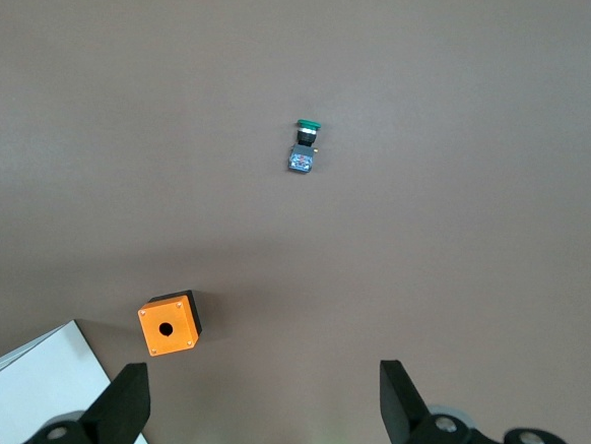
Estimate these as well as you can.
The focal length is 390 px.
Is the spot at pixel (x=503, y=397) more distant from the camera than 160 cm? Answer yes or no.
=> no
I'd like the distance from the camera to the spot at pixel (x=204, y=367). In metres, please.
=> ~0.686 m
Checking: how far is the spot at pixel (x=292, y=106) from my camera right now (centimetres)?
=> ~63.1 cm
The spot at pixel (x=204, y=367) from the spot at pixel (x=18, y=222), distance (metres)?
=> ~0.399 m
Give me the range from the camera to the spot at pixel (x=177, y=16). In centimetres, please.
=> ~61.0 cm
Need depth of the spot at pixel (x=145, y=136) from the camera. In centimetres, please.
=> ~63.4 cm
